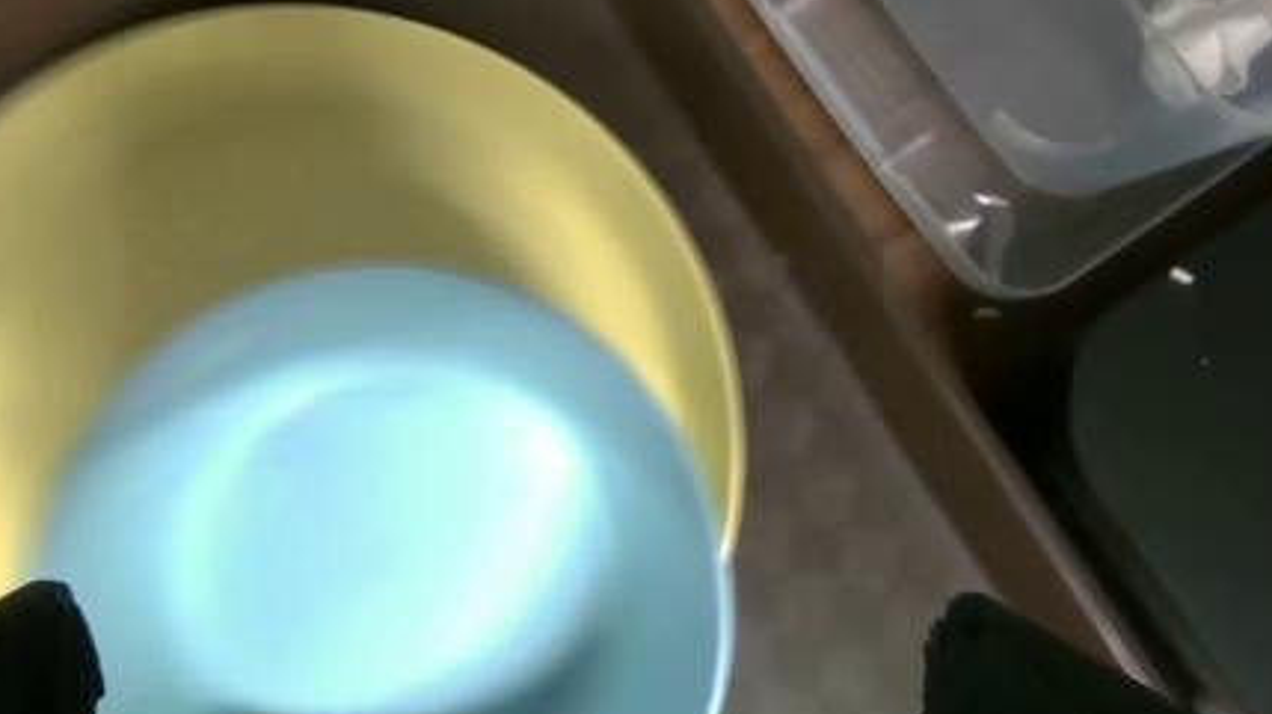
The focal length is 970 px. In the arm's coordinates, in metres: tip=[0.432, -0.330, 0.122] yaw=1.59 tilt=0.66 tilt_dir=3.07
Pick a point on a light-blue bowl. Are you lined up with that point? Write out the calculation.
Light-blue bowl: at (381, 546)
Going straight down, the gripper lands at: (468, 560)
Gap right in the picture ≈ -0.019 m
Gap up in the picture ≈ 0.003 m
Picture right, in the arm's axes = (cos(yaw), sin(yaw)) = (cos(1.59), sin(1.59)) = (-0.019, 1.000)
Picture up, in the arm's axes = (-sin(yaw), cos(yaw)) = (-1.000, -0.019)
Move = gap right · picture right + gap up · picture up = -0.019 · (-0.019, 1.000) + 0.003 · (-1.000, -0.019) = (-0.003, -0.019) m
Goal = tip + move = (0.432, -0.330) + (-0.003, -0.019) = (0.429, -0.349) m
Length of the move = √((-0.003)² + (-0.019)²) = 0.019 m
Lined up (within 0.02 m)? 0.019 < 0.02, so yes
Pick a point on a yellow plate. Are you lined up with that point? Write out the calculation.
Yellow plate: at (262, 143)
Going straight down, the gripper lands at: (468, 560)
Gap right in the picture ≈ -0.048 m
Gap up in the picture ≈ 0.092 m
Picture right, in the arm's axes = (cos(yaw), sin(yaw)) = (cos(1.59), sin(1.59)) = (-0.019, 1.000)
Picture up, in the arm's axes = (-sin(yaw), cos(yaw)) = (-1.000, -0.019)
Move = gap right · picture right + gap up · picture up = -0.048 · (-0.019, 1.000) + 0.092 · (-1.000, -0.019) = (-0.091, -0.050) m
Goal = tip + move = (0.432, -0.330) + (-0.091, -0.050) = (0.341, -0.380) m
Length of the move = √((-0.091)² + (-0.050)²) = 0.104 m
Lined up (within 0.02 m)? 0.104 ≥ 0.02, so no
